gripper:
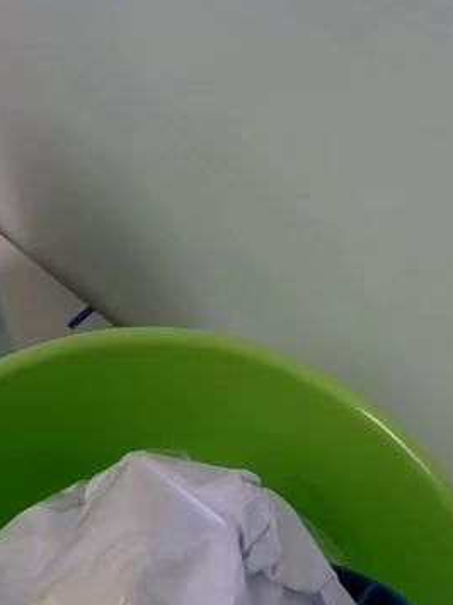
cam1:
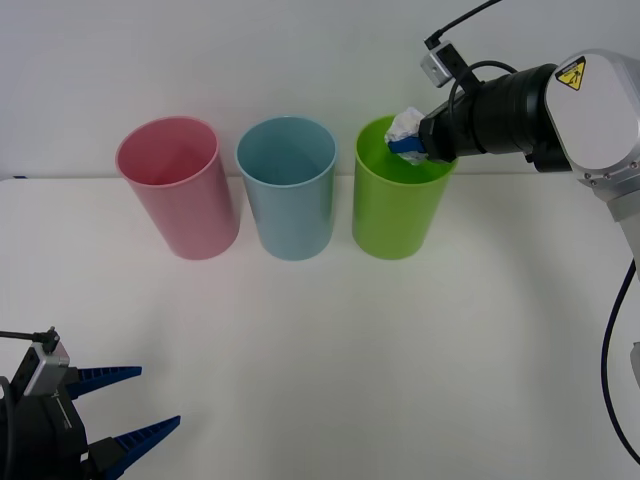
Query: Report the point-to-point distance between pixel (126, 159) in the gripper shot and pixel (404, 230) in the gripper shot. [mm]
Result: around 147 mm
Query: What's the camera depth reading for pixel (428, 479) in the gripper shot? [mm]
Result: around 171 mm
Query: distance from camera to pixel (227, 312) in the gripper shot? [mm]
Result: around 360 mm
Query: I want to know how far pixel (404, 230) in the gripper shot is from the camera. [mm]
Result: around 253 mm
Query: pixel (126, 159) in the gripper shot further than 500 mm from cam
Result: no
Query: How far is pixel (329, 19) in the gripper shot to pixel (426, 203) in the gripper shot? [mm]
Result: around 68 mm
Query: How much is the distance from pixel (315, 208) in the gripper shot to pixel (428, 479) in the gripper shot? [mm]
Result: around 133 mm
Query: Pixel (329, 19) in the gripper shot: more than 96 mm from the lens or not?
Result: yes
